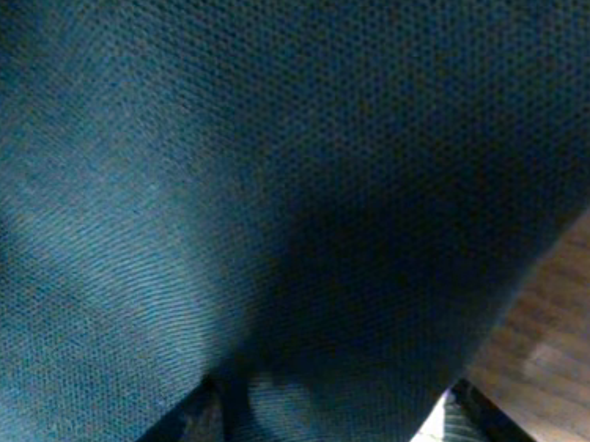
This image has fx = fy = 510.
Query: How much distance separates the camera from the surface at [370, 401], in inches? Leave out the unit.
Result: 3.6
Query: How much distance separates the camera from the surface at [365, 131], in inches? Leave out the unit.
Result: 3.1
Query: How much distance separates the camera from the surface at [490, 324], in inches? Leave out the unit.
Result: 3.3
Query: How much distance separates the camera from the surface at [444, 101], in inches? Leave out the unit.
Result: 2.9
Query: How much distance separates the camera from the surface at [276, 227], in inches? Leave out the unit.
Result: 3.5
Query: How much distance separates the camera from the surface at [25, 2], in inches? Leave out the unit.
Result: 3.6
